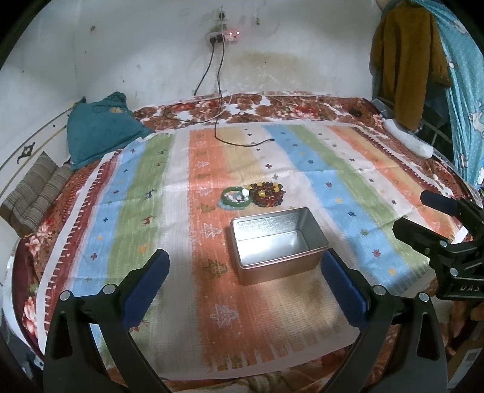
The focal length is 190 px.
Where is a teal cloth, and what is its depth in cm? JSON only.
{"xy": [101, 127], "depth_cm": 62.3}
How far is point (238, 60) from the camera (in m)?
0.859
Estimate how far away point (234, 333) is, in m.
0.213
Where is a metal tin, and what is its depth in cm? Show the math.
Pixel: (276, 245)
Edges: (274, 211), (286, 276)
Apparent span = sqrt((286 - 274)**2 + (276 - 211)**2) = 66 px
Actual span ~ 11.0 cm
Depth = focal length * actual span / apparent span = 190 * 11.0 / 66 = 31.7 cm
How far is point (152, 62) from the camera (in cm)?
75.6
